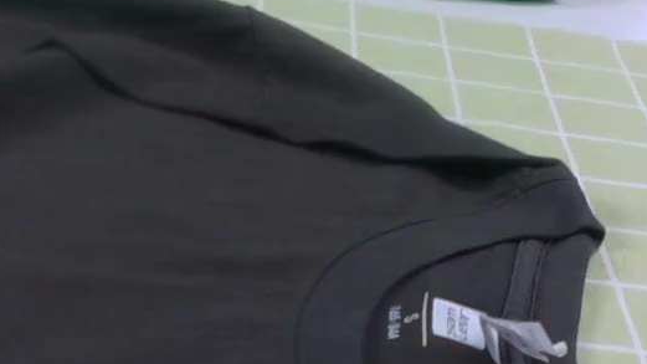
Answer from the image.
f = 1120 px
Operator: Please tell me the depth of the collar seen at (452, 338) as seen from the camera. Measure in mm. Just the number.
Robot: 353
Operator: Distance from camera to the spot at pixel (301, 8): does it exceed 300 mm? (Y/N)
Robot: Y.
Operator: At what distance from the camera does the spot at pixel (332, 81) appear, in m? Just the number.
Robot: 0.476
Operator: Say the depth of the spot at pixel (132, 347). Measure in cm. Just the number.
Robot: 33.0
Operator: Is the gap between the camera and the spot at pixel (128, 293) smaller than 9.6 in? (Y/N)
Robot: N.
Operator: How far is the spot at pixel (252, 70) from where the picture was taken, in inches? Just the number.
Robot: 18.9
